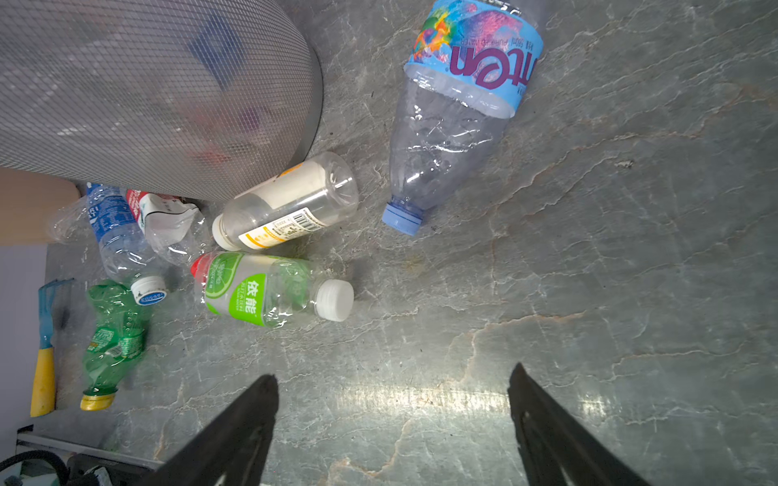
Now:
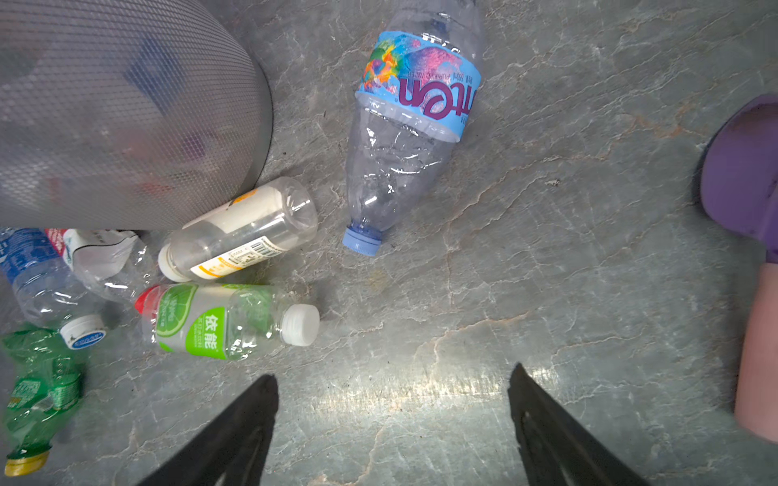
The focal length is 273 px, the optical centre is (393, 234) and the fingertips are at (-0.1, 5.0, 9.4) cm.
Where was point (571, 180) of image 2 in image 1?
[650, 161]
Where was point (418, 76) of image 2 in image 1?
[472, 43]
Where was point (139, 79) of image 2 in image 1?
[203, 53]
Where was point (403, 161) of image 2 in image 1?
[450, 139]
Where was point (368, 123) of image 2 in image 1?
[416, 95]
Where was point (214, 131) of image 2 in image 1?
[268, 107]
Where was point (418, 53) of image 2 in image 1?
[474, 18]
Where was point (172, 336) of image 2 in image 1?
[218, 298]
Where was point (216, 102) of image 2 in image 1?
[271, 78]
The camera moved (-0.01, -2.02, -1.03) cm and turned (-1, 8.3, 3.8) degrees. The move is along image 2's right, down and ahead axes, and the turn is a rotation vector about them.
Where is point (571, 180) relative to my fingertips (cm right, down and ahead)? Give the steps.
In image 1: (650, 161)
Lens distortion: small
Corrected for the turn = (650, 161) rotated by (1, -8.3, -3.8) degrees = (580, 150)
Disparity in y = 150 - 180 = -30 px
Pixels from centre = 150 - 234 = -84 px
Depth = (focal length · move down - pixels from centre · move ahead) / disparity = (273 · (-2.02) - (-84) · (-1.03)) / (-30) = (-551.46 - 86.52) / (-30) = -637.98 / (-30) = 21.3 cm
Right of the camera ≈ 13.9 cm
Down from the camera ≈ -4.0 cm
From the fingertips = (right, down, depth) - fingertips = (13.9, -4.0, 21.3) - (-0.1, 5.0, 9.4) = (14.0, -9.0, 11.9) cm
Would the fingertips close on that exact spot? no
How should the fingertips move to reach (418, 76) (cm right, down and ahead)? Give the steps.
In image 1: (472, 43)
Lens distortion: small
Corrected for the turn = (472, 43) rotated by (1, -8.3, -3.8) degrees = (419, 38)
Disparity in y = 38 - 76 = -38 px
Pixels from centre = 38 - 234 = -196 px
Depth = (focal length · move down - pixels from centre · move ahead) / disparity = (273 · (-2.02) - (-196) · (-1.03)) / (-38) = (-551.46 - 201.88) / (-38) = -753.34 / (-38) = 19.8 cm
Right of the camera ≈ 1.8 cm
Down from the camera ≈ -10.7 cm
From the fingertips = (right, down, depth) - fingertips = (1.8, -10.7, 19.8) - (-0.1, 5.0, 9.4) = (1.9, -15.7, 10.4) cm
Would the fingertips close on that exact spot? no
